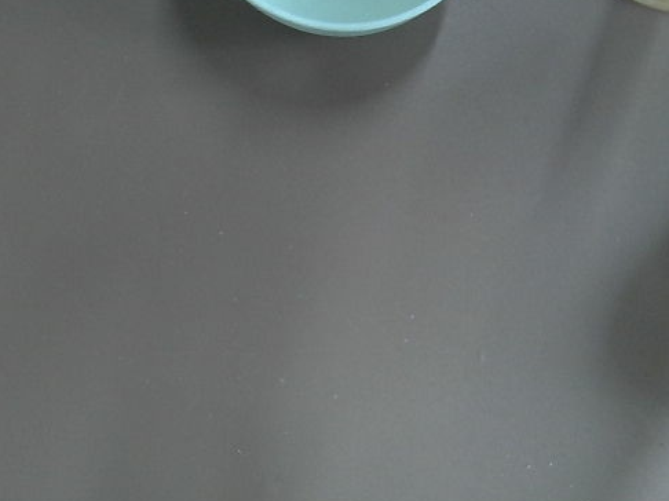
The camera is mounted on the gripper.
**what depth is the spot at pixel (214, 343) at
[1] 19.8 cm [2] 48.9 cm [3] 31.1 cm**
[3]

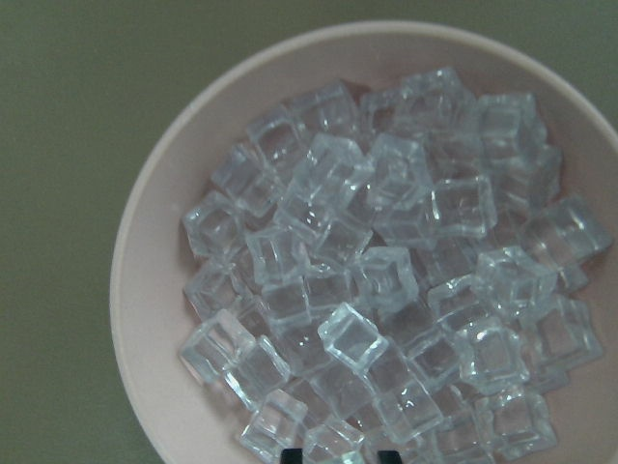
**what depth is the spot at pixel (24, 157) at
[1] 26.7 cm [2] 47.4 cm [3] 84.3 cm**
[1]

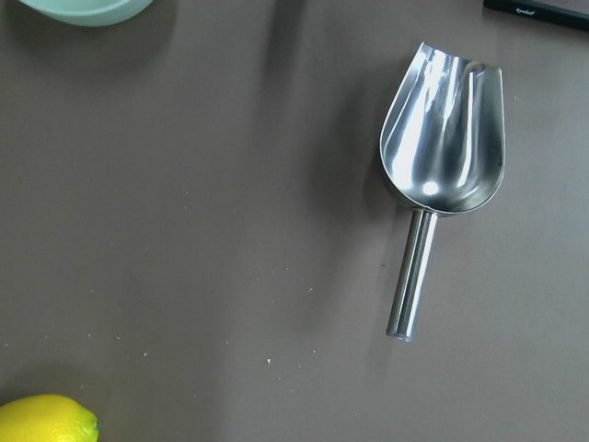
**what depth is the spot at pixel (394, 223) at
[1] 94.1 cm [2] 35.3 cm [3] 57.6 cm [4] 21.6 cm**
[2]

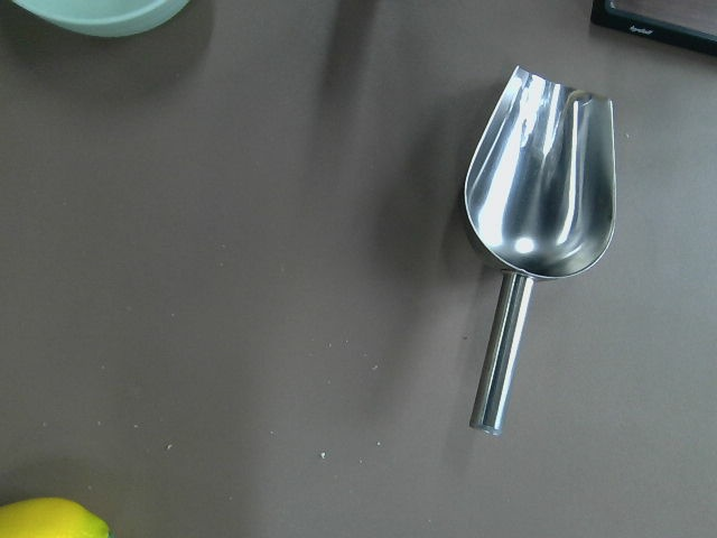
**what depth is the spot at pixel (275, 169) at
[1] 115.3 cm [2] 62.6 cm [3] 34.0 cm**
[3]

